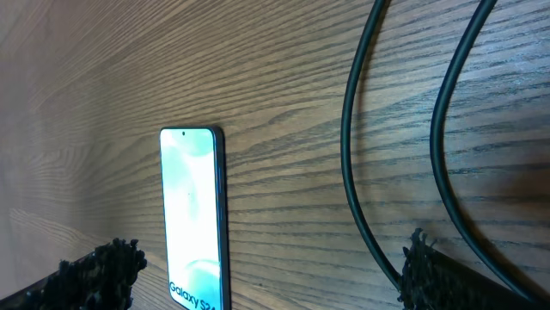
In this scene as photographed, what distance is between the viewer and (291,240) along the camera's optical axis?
0.176m

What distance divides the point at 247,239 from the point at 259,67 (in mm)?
119

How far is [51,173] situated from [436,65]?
57.4 cm

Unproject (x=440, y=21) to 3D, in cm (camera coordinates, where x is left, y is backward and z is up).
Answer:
(-7.2, -11.8, 5.6)

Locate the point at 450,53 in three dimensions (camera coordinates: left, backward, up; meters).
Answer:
(-0.075, -0.117, 0.042)

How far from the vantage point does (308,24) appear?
0.156 metres

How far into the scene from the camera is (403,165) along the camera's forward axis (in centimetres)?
13.3

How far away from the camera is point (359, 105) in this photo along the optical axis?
143 mm

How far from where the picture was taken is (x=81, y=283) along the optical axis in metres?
0.068

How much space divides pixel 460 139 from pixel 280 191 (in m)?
0.101

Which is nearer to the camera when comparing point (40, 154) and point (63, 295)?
point (63, 295)

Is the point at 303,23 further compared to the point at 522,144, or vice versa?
the point at 303,23

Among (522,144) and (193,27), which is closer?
(522,144)

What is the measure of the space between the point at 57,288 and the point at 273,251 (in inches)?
5.44

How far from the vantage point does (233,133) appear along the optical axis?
199 mm

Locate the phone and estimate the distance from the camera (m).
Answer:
(193,214), 0.222 m

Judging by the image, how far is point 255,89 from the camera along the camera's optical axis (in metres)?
0.183

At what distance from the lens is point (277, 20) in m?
0.168
